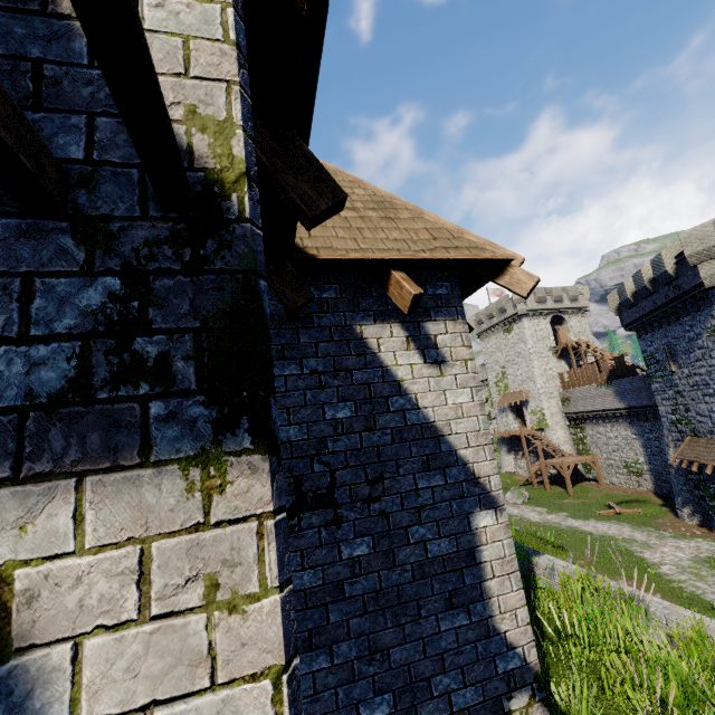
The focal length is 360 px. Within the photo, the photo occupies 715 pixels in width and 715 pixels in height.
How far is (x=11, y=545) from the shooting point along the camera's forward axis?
0.86m

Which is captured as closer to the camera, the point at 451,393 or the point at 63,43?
the point at 63,43

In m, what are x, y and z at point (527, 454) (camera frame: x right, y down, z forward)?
(20.40, 11.57, 42.81)

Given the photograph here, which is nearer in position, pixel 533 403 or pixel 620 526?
pixel 620 526

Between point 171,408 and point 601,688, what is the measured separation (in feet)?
23.9

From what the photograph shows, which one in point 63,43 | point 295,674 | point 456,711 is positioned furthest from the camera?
point 456,711

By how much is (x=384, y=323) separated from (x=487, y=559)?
3.08 metres

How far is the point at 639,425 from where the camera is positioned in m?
31.7

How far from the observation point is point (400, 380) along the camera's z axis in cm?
447

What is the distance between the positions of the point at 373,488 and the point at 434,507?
0.77 metres

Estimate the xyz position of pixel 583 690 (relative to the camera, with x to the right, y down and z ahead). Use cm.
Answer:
(295, 435, 466)

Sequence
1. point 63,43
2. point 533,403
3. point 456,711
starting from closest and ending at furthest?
point 63,43 → point 456,711 → point 533,403

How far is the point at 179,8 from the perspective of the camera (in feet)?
4.33

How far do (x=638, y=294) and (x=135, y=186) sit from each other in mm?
32127

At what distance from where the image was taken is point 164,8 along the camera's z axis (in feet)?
4.28

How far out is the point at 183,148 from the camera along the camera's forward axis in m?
1.20

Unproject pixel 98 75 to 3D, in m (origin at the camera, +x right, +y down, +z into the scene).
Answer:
(-0.86, -0.93, 1.18)

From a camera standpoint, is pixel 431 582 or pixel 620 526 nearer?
pixel 431 582

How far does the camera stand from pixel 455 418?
4.54m

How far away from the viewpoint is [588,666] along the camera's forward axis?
5.54 m

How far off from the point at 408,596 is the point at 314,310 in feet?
11.2

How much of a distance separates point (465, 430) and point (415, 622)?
2.18 metres

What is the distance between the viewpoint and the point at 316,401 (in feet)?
13.6
